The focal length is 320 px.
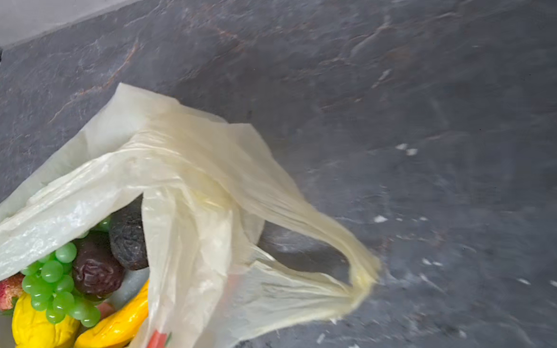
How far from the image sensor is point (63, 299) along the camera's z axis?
9.79 inches

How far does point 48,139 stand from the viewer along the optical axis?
0.393 meters

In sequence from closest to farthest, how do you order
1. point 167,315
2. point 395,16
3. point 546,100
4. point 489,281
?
point 167,315
point 489,281
point 546,100
point 395,16

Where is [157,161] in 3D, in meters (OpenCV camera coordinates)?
(-0.068, -0.007, 0.169)

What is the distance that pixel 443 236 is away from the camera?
25.2 cm

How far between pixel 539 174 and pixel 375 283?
0.382 ft

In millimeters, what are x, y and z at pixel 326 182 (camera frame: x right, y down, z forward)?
(35, 7, 280)

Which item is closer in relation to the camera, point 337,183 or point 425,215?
point 425,215

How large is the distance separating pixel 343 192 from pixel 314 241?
0.141 feet

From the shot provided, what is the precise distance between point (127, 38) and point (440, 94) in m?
0.355

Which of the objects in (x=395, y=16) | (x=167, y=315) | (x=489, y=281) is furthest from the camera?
(x=395, y=16)

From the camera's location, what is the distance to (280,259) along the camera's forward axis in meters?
0.272

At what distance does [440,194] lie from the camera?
0.850 ft

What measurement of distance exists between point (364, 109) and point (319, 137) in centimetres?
3.9

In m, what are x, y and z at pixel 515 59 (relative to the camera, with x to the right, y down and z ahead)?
(0.154, -0.072, 0.272)

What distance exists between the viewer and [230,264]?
0.213 m

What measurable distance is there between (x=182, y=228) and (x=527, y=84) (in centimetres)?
24.7

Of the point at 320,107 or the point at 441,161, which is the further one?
the point at 320,107

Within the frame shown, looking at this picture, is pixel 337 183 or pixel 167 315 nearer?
pixel 167 315

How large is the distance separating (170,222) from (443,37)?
0.805ft

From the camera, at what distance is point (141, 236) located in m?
0.263

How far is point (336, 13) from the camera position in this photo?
0.319 m

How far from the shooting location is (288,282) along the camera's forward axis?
24.5 centimetres
